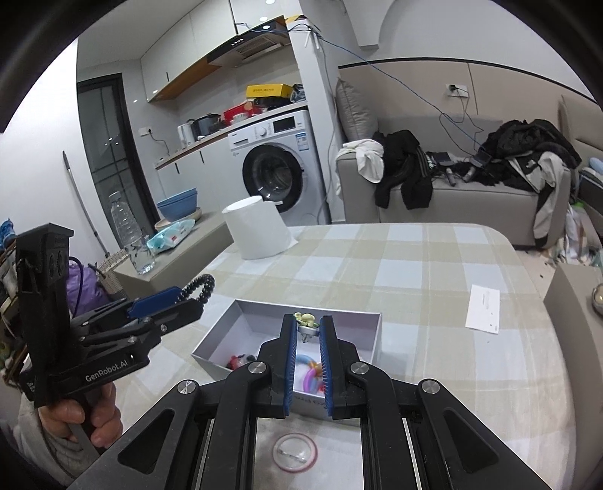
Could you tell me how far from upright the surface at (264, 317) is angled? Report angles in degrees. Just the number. 1
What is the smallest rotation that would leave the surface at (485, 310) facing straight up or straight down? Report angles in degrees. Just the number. 0
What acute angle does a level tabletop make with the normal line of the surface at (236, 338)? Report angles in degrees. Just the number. 3
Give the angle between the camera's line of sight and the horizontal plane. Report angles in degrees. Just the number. 26
